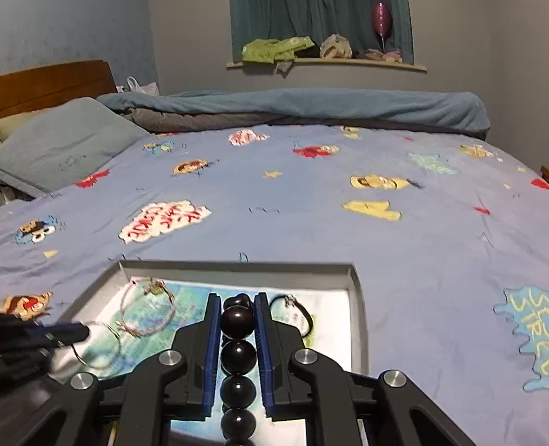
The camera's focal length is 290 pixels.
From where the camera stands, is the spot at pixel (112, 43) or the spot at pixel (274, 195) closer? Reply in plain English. The spot at pixel (274, 195).
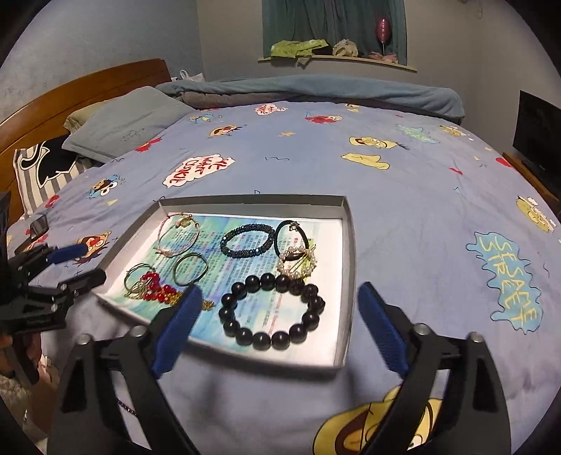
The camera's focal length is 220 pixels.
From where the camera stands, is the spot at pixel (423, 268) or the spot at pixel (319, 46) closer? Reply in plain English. The spot at pixel (423, 268).
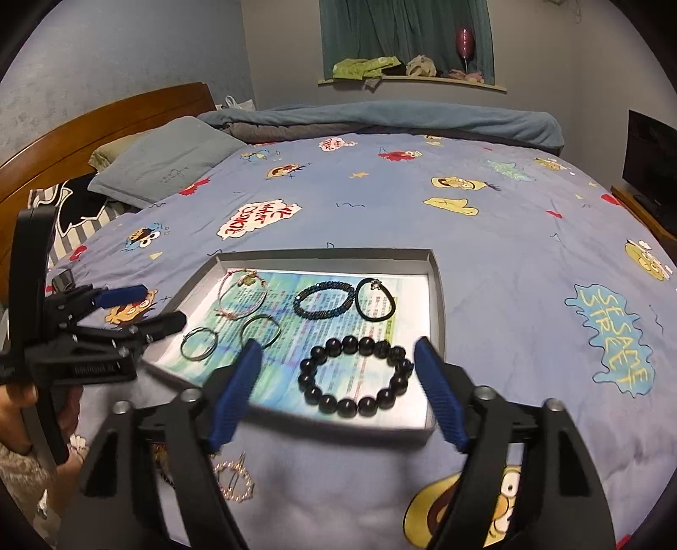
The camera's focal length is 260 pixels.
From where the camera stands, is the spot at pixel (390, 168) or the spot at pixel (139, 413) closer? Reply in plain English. The spot at pixel (139, 413).
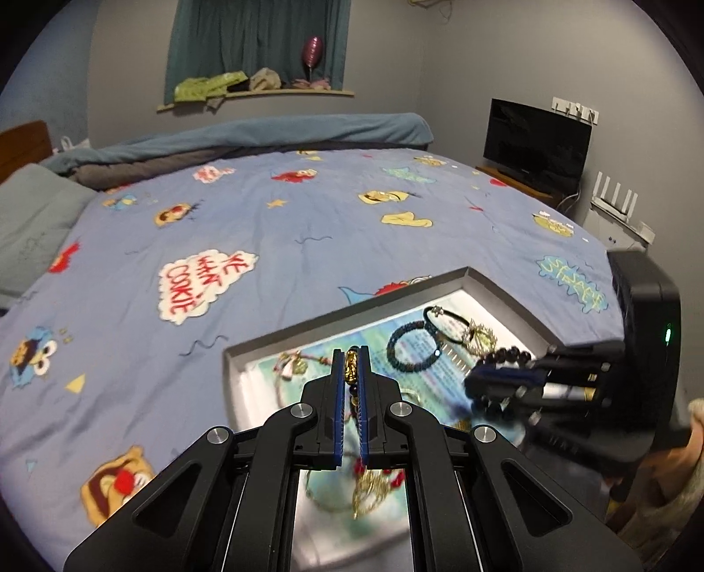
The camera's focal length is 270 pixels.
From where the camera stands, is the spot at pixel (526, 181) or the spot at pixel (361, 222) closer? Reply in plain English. The spot at pixel (361, 222).
